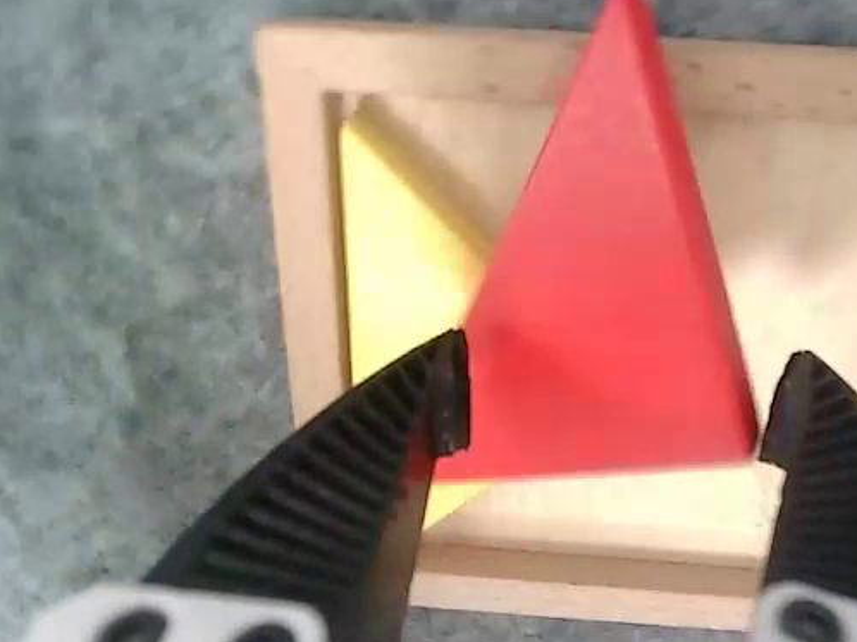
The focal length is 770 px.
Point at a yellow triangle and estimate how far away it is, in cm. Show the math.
Position in the image: (415, 262)
Edges: (345, 245), (483, 238)
Size in pixels = sqrt((483 - 345)^2 + (245 - 238)^2) = 138 px
Real size ≈ 2.3 cm
Depth = focal length * real size / size in pixels = 770 * 2.3 / 138 = 12.8 cm
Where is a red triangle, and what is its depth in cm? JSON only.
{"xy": [603, 345], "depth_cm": 11.5}
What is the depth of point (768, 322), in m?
0.142
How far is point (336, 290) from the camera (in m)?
0.135
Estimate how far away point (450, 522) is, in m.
0.165
